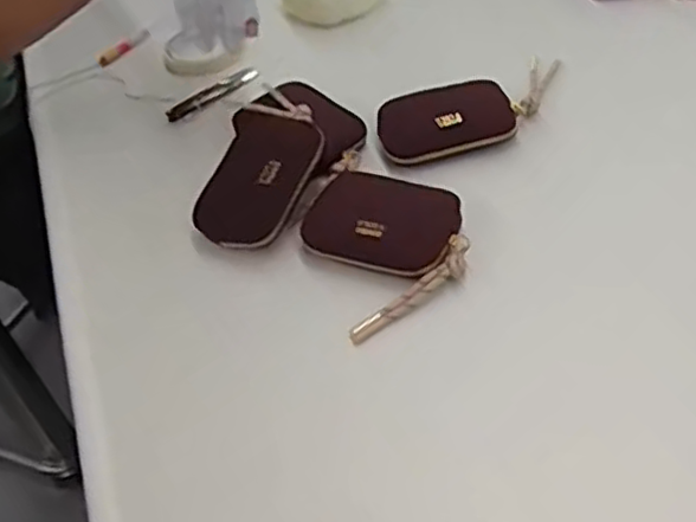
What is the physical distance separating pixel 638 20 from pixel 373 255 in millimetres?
423

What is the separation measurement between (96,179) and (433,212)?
30.5 centimetres

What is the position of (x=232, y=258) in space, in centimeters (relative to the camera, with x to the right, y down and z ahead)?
(-8.8, -0.3, 61.3)

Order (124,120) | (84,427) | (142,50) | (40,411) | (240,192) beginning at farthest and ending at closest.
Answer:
(40,411), (142,50), (124,120), (240,192), (84,427)

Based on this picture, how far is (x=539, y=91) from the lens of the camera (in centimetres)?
69.3

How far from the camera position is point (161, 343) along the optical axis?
567 millimetres

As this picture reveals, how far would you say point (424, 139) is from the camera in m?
0.653

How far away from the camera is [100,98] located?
0.846m

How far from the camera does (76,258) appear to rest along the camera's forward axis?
624 millimetres

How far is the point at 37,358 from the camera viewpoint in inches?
71.34

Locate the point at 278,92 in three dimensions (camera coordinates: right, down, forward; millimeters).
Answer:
(-64, -158, 728)

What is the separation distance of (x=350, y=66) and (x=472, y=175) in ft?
0.887

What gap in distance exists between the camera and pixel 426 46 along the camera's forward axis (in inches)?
31.45

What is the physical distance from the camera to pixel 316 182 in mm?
640

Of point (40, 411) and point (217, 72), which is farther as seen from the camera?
point (40, 411)

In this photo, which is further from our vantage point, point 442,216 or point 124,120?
point 124,120

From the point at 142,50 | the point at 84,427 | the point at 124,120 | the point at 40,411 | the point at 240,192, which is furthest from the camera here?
the point at 40,411

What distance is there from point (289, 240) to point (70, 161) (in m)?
0.239

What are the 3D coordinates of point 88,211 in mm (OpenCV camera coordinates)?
(-212, -42, 663)

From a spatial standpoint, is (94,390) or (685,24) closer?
(94,390)

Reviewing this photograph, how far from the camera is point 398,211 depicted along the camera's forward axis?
589 millimetres

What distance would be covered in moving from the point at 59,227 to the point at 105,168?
0.262 feet

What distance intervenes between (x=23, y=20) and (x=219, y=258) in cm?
33.5
